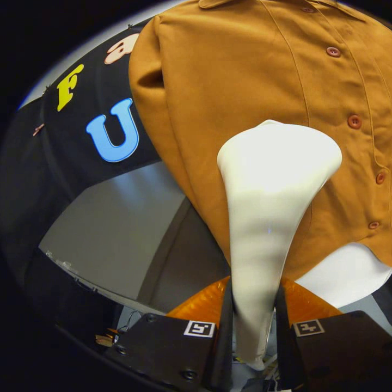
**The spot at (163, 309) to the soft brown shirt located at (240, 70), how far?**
27cm

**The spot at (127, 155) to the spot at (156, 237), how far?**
81cm

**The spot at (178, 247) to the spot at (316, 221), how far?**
16cm

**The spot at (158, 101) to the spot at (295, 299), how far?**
25cm

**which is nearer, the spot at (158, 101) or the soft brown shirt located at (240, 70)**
the soft brown shirt located at (240, 70)

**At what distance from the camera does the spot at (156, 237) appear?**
17cm

